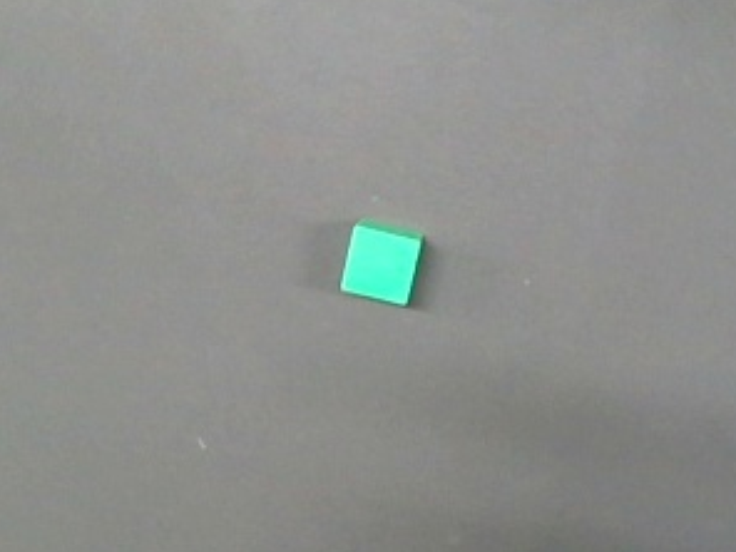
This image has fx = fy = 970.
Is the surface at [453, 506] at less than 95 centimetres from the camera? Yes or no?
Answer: Yes
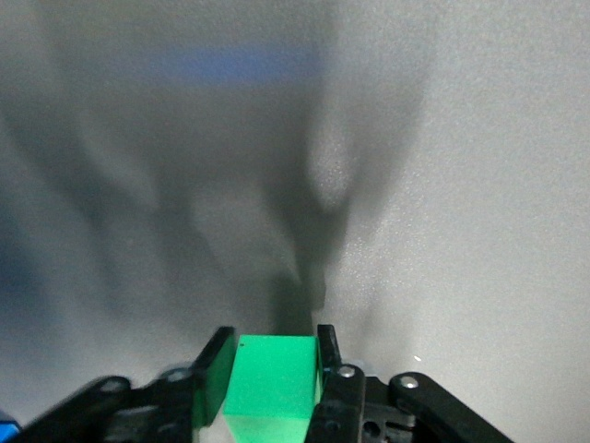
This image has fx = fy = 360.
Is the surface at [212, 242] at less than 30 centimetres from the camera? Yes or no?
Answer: Yes
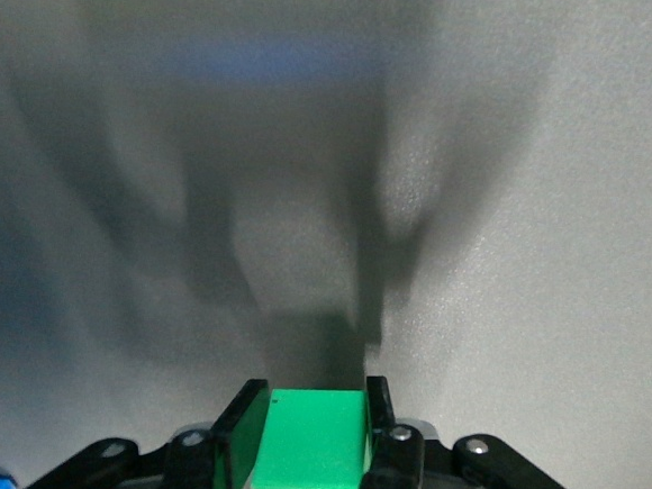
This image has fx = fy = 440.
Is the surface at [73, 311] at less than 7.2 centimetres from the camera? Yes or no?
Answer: No
